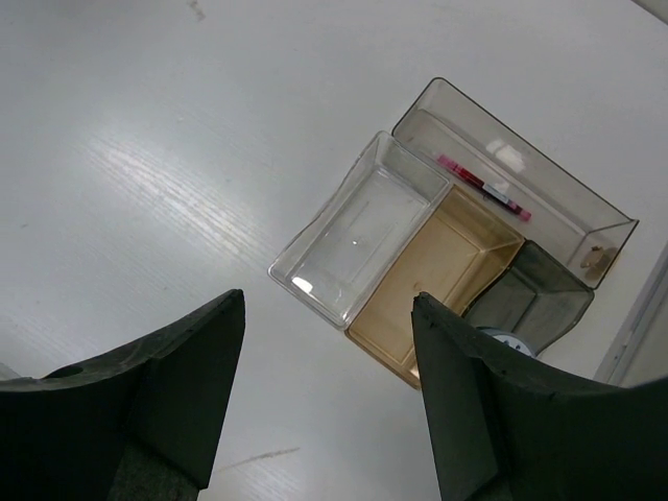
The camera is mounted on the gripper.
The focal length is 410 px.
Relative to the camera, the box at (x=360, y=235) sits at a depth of 41 centimetres.
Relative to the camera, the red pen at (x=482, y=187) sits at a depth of 42 centimetres.
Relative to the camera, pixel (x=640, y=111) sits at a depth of 45 centimetres.
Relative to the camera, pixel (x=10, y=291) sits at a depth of 38 centimetres.
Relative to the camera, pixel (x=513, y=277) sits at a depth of 41 centimetres.
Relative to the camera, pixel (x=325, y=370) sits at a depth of 39 centimetres.
